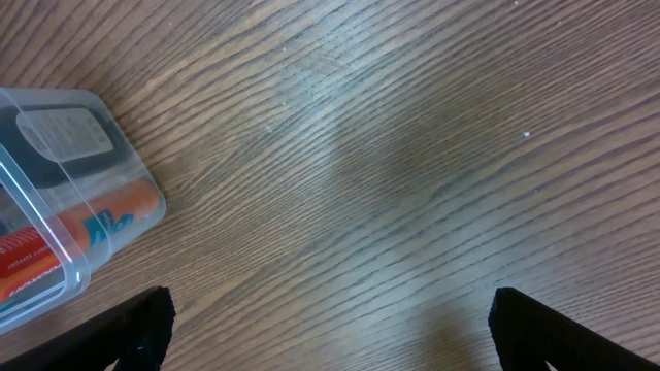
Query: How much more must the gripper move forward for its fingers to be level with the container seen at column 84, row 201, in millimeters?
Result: 99
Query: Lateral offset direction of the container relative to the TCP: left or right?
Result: left
